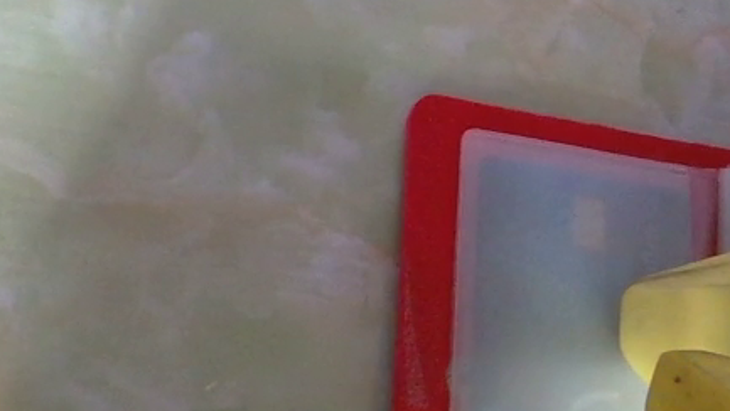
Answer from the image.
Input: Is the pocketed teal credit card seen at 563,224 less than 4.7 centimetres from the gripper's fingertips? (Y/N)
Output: N.
